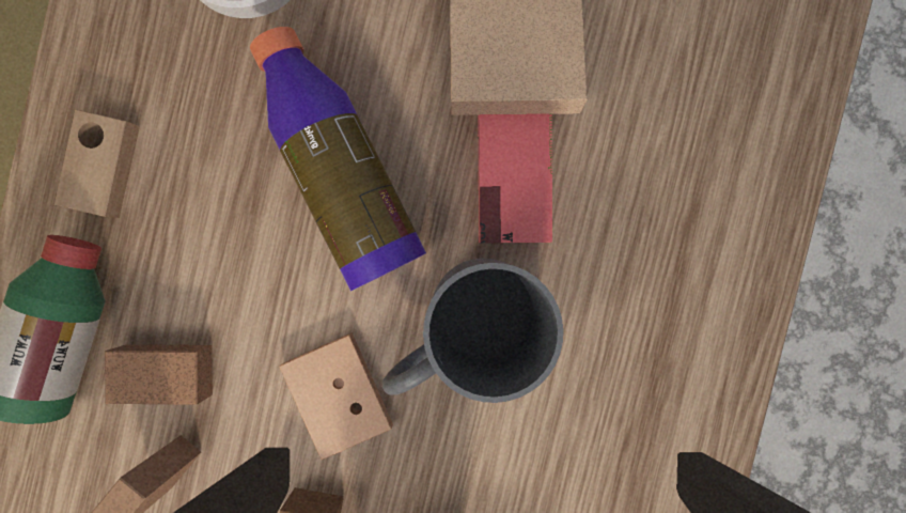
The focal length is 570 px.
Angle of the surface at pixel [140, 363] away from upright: 90 degrees
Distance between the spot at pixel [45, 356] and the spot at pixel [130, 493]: 4 inches
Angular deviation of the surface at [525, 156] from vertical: 90 degrees
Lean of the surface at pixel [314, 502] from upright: 0 degrees
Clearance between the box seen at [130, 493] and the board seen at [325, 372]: 3 inches
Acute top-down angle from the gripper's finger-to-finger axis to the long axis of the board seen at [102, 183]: 78 degrees
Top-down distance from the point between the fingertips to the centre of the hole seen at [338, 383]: 4 inches
